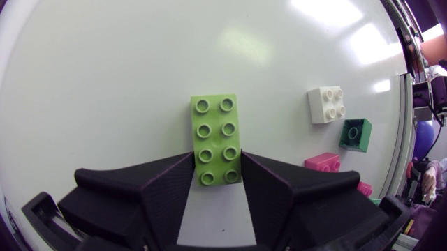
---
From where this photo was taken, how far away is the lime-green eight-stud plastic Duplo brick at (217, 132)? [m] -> 0.104
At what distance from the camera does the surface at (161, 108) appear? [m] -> 0.120
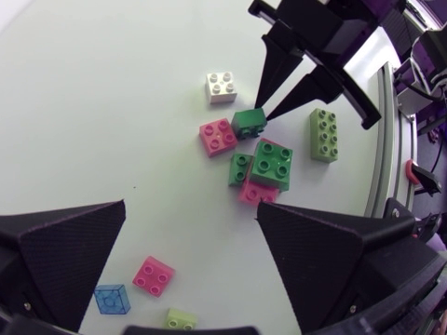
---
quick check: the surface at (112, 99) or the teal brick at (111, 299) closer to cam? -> teal brick at (111, 299)
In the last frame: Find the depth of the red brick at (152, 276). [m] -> 0.178
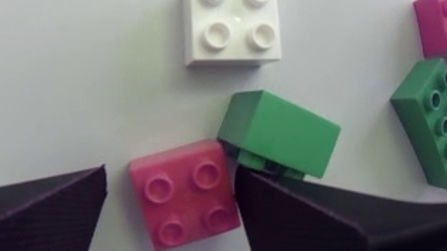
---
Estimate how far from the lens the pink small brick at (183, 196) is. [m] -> 0.104
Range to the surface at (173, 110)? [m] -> 0.120
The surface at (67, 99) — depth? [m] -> 0.110
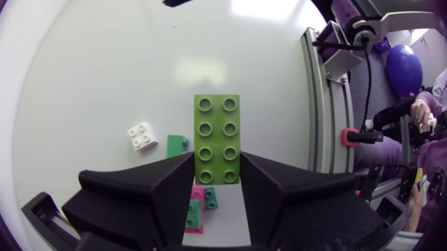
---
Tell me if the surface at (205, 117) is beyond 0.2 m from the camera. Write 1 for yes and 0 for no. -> 0
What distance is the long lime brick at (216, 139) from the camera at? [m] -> 0.104
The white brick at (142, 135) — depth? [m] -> 0.197
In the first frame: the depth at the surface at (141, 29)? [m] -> 0.123
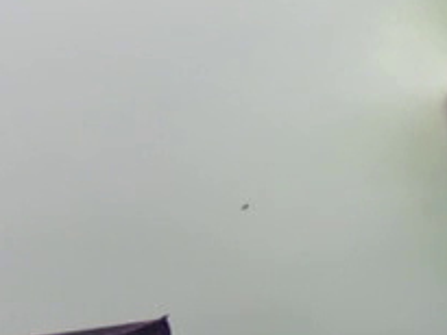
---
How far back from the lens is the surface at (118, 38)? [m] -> 0.194
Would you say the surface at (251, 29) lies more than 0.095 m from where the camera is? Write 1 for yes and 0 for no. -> 1
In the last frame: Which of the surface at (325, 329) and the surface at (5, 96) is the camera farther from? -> surface at (5, 96)
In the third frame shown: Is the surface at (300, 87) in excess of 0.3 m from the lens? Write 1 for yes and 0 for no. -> 0
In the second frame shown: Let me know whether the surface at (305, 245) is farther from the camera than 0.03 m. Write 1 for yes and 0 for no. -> 1
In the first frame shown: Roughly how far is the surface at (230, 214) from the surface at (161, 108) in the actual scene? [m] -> 0.108
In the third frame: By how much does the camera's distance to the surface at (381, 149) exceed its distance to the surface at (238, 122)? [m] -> 0.039
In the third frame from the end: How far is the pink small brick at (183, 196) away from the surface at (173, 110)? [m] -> 0.033
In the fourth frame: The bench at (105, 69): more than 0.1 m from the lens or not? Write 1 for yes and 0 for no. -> 1
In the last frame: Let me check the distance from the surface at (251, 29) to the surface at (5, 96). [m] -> 0.104
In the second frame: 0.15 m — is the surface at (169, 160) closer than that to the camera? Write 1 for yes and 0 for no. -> 0
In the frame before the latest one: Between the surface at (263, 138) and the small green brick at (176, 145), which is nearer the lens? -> small green brick at (176, 145)
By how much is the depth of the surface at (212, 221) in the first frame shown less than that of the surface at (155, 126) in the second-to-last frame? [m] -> 0.103
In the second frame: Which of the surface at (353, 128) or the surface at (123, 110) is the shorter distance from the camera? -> surface at (123, 110)
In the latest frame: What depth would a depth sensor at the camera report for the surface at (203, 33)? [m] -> 0.189
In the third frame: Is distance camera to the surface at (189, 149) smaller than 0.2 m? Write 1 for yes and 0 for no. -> 1
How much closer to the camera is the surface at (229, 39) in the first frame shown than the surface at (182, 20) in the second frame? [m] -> 0.144
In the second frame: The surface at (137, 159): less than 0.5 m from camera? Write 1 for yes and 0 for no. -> 1
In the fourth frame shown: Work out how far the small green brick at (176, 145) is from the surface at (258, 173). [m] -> 0.135
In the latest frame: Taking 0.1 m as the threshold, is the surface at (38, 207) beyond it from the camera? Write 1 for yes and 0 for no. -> 1
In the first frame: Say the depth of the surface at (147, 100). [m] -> 0.120
